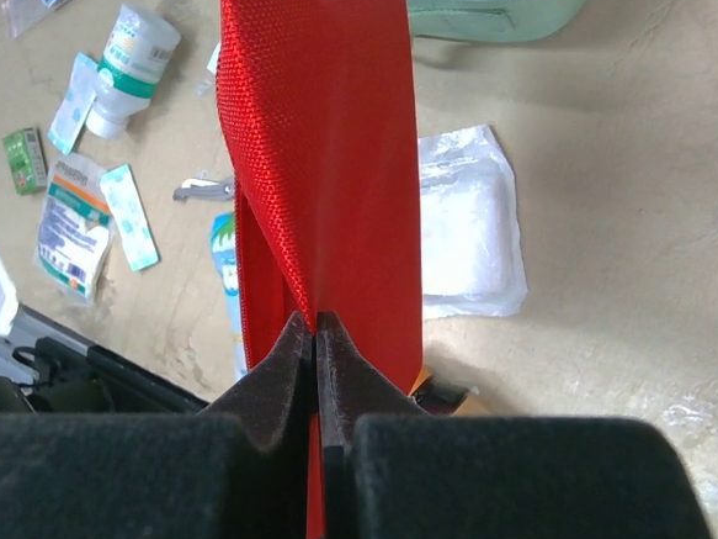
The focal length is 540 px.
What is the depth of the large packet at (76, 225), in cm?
51.5
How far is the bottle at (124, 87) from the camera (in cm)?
41.7
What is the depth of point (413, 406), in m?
0.084
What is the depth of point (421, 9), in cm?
25.6
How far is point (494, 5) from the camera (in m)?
0.234
